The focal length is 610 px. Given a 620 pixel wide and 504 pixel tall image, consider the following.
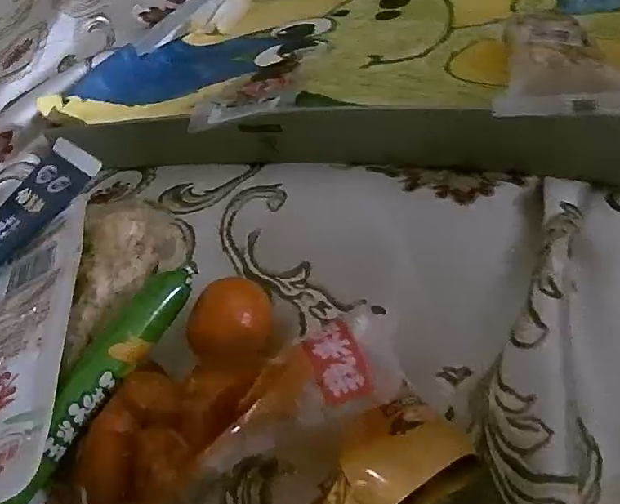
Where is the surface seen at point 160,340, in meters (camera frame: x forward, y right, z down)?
(0.232, -0.058, 0.033)

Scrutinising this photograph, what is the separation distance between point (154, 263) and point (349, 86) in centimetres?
17.2

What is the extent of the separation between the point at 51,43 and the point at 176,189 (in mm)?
308

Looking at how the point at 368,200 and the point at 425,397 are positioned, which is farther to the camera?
the point at 368,200

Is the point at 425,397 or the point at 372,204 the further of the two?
the point at 372,204

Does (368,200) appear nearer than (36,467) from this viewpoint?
No

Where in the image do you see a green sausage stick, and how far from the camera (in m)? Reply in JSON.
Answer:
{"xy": [112, 352], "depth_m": 0.210}

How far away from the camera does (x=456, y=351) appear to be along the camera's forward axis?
0.677 ft

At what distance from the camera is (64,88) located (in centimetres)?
44.7

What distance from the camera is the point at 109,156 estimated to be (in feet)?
1.140

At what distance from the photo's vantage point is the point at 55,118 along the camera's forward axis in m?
0.364

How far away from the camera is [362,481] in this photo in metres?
0.117

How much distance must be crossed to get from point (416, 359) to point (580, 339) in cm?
5.8

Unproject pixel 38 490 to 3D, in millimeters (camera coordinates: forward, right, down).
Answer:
(198, -102, 83)

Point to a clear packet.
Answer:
[562, 61]

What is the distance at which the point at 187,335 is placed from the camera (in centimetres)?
22.3

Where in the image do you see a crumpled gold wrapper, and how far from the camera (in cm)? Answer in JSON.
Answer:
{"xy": [374, 502], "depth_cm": 11.4}

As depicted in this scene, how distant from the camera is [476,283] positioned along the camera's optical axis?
0.222 m

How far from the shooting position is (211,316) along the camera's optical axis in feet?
0.721

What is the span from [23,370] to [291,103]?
168mm
